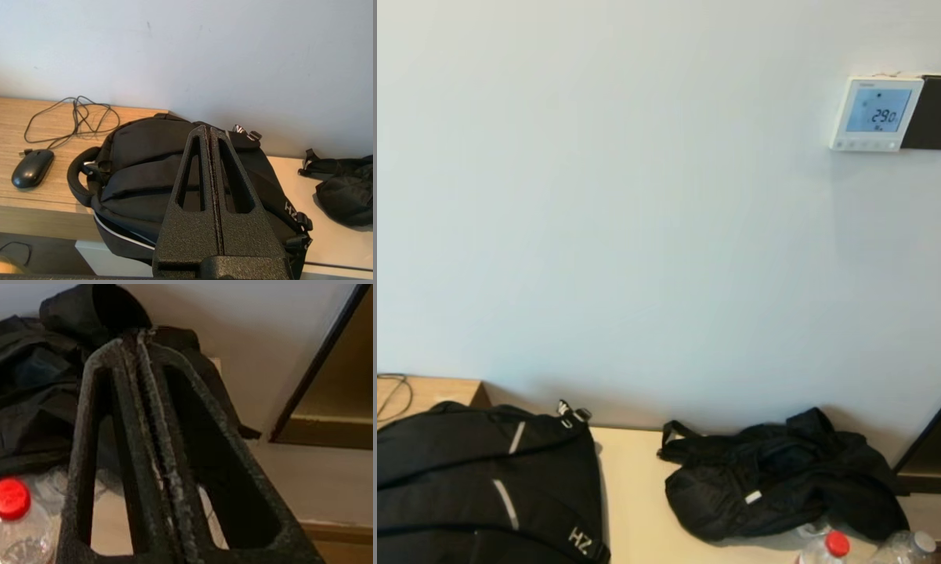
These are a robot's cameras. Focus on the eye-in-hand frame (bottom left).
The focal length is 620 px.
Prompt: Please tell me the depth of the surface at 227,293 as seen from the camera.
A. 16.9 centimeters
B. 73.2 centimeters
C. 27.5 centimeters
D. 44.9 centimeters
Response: B

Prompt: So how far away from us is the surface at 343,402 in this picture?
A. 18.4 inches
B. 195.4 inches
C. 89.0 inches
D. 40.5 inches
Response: D

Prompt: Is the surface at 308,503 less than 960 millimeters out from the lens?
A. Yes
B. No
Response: B

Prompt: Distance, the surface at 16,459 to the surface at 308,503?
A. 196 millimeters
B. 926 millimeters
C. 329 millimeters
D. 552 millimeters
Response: B

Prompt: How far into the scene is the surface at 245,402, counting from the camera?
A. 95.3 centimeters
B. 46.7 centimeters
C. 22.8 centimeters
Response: A

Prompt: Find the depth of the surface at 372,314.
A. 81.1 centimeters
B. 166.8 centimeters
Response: A

